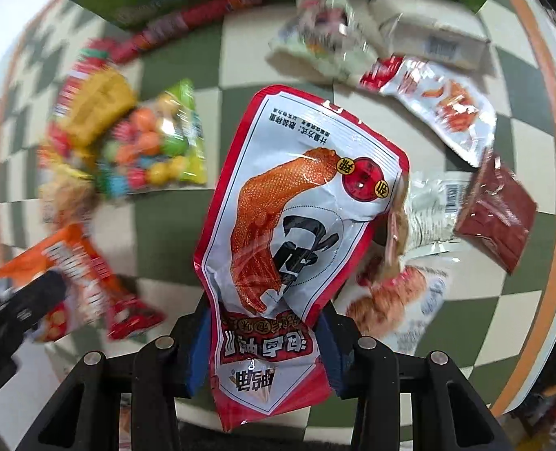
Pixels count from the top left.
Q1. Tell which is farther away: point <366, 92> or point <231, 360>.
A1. point <366, 92>

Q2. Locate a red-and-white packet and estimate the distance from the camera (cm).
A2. <299, 218>, 10.1 cm

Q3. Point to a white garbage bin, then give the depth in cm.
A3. white garbage bin not found

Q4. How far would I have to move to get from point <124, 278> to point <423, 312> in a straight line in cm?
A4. 30.5

